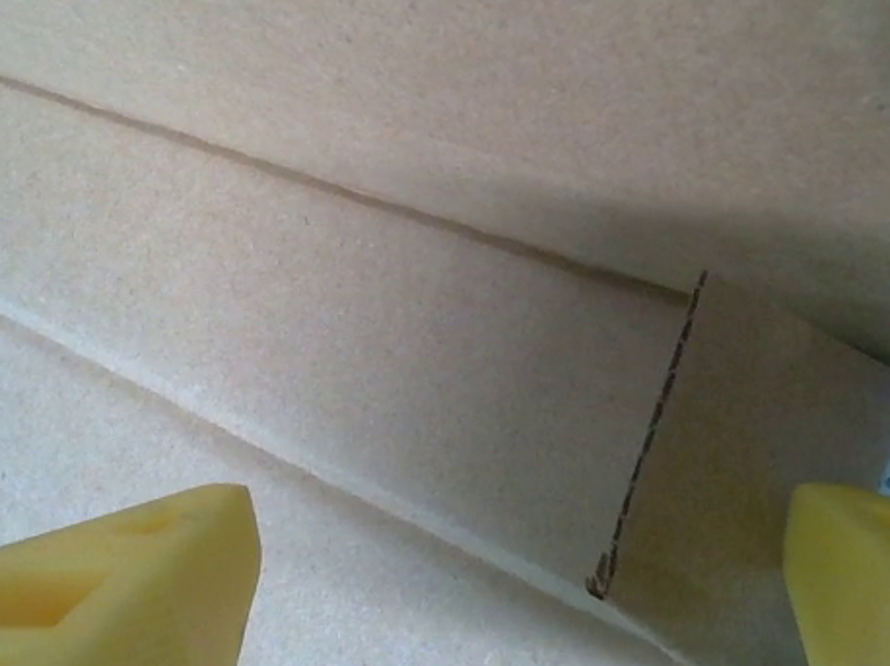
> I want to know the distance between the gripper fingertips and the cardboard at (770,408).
35 mm
